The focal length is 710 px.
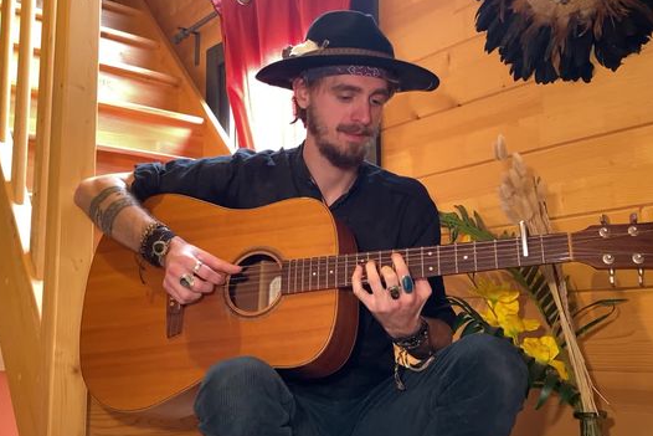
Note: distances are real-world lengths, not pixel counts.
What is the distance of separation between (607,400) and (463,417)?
64 cm

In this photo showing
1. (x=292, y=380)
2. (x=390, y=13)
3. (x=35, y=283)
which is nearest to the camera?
(x=292, y=380)

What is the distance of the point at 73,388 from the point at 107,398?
128 millimetres

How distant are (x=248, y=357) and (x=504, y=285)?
2.60 ft

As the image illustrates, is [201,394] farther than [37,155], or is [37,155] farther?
[37,155]

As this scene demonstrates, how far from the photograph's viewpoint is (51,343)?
61.2 inches

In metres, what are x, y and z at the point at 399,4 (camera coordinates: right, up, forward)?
(0.23, 0.69, 2.29)

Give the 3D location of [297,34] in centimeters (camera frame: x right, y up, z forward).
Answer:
(-11, 67, 260)

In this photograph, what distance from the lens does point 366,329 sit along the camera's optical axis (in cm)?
146

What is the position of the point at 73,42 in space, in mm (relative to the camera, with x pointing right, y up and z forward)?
(-589, 408, 1679)

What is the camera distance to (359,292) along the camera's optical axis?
122 cm

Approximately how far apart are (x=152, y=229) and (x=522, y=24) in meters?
1.07

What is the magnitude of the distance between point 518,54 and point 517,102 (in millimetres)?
125

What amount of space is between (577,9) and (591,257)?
86 cm

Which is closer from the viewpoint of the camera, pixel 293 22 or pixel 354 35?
pixel 354 35

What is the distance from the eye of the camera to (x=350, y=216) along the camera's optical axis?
1560 millimetres

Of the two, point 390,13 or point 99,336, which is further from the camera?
point 390,13

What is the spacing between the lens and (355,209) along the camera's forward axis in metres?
1.57

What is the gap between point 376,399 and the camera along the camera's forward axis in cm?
136

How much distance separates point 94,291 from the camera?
5.16ft

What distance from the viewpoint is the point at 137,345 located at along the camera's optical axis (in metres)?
1.46

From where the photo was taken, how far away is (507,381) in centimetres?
112

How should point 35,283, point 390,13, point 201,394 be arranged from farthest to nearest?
1. point 390,13
2. point 35,283
3. point 201,394
